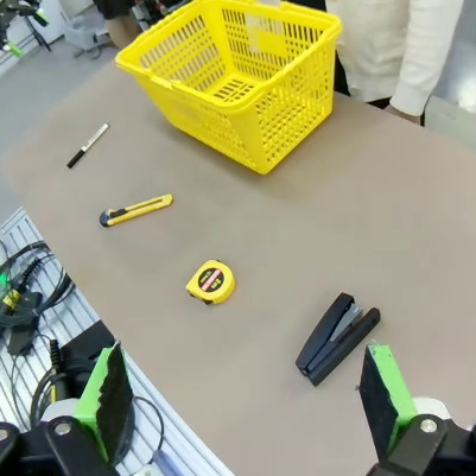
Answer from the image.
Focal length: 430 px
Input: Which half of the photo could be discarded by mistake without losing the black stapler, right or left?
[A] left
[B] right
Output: [A]
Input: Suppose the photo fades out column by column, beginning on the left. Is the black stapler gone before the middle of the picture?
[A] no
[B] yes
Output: [A]
